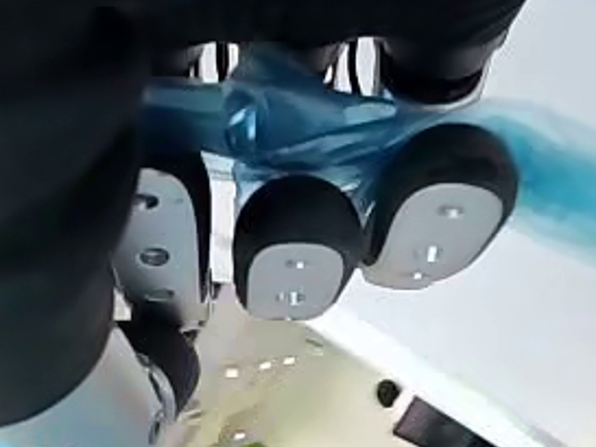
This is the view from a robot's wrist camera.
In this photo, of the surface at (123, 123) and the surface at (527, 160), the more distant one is the surface at (527, 160).
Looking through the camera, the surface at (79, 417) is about eighty-three millimetres away.
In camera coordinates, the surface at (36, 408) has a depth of seventy-seven millimetres.
